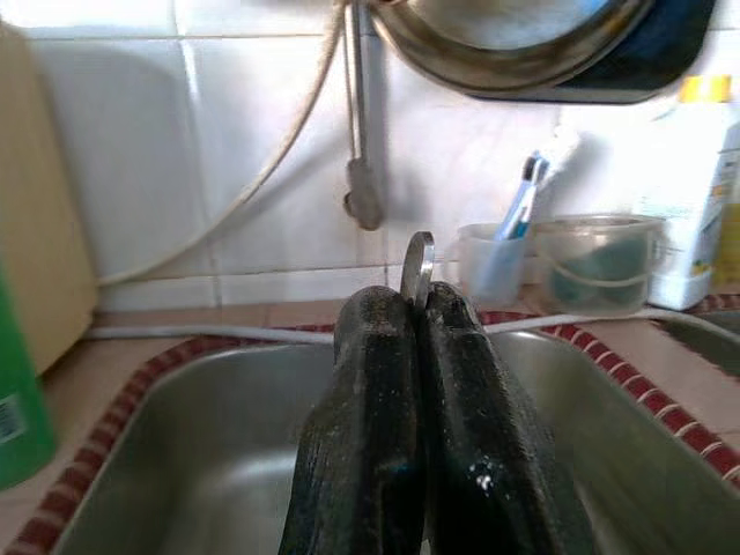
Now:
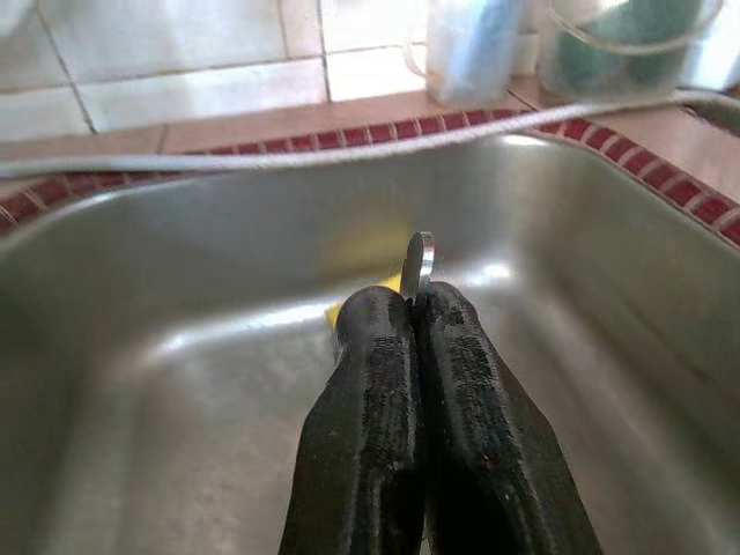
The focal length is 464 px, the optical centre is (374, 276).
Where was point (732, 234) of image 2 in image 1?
[671, 422]
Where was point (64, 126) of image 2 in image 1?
[202, 301]
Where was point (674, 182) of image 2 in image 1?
[633, 379]
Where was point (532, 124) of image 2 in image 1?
[535, 325]
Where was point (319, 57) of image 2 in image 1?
[382, 266]
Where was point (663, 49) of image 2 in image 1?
[625, 283]
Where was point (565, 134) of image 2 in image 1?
[560, 335]
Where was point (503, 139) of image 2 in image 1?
[514, 334]
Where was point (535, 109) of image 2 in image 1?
[538, 314]
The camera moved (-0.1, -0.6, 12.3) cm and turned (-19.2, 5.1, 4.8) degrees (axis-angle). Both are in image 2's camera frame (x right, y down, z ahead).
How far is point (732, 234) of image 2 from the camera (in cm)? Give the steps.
Same point in image 1: (671, 422)
Lens distortion: small
Without the rotation = (671, 422) rotated by (19.2, -5.1, -4.8) degrees = (610, 238)
Parallax in x = 610 - 732 = -122 px
Pixels from centre = 610 - 374 = 236 px
Depth = (focal length × move right - pixels from centre × move ahead) / parallax = (464 × (-0.1) - 236 × 12.3) / (-122) = (-46.4 - 2902.8) / (-122) = -2949.2 / (-122) = 24.2 cm
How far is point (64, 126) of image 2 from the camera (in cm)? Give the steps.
Same point in image 1: (202, 301)
Lens distortion: small
Without the rotation = (202, 301) rotated by (19.2, -5.1, -4.8) degrees = (142, 158)
Parallax in x = 142 - 64 = 78 px
Pixels from centre = 142 - 374 = -232 px
Depth = (focal length × move right - pixels from centre × move ahead) / parallax = (464 × (-0.1) - (-232) × 12.3) / 78 = (-46.4 - (-2853.6)) / 78 = 2807.2 / 78 = 36.0 cm
